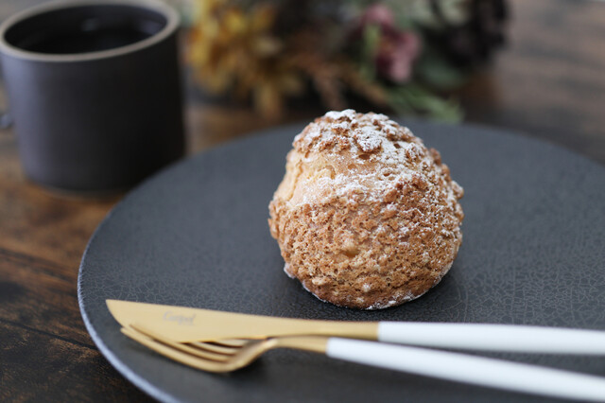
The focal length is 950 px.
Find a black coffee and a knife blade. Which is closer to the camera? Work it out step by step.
Black coffee: pixel (85, 30), depth ≈ 49.3 cm
Knife blade: pixel (227, 323), depth ≈ 33.4 cm
Comparison: 33.4 < 49.3
Answer: knife blade
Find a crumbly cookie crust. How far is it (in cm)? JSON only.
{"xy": [365, 212], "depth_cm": 35.5}
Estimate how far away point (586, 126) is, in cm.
51.7
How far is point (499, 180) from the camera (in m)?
0.432
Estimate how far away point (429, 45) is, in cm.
58.6
